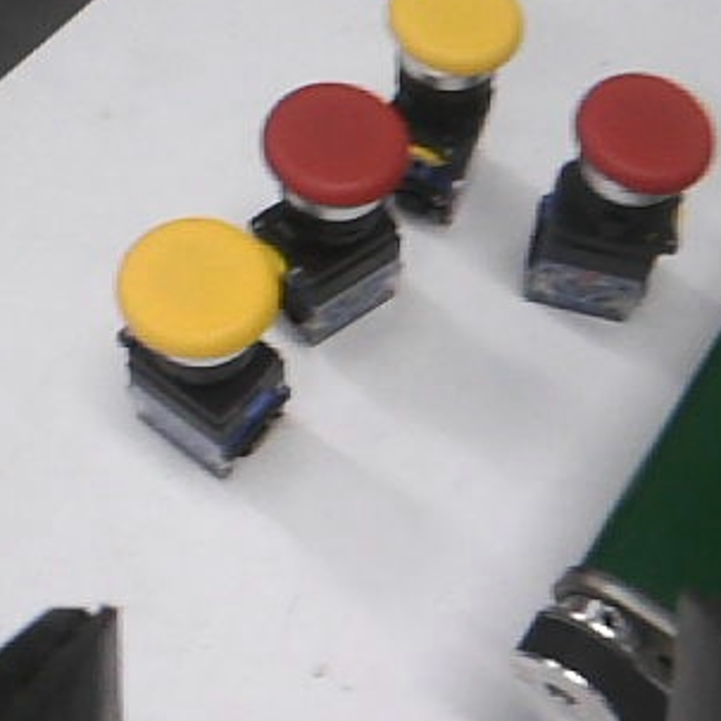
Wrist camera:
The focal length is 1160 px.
Teleop here, how wide is the red button at (334,141) so I can set the jaws?
A: 0.037 meters
B: 0.053 meters
A
How far is the yellow button at (455,20) from where the picture was taken?
A: 0.706 meters
B: 0.323 meters
B
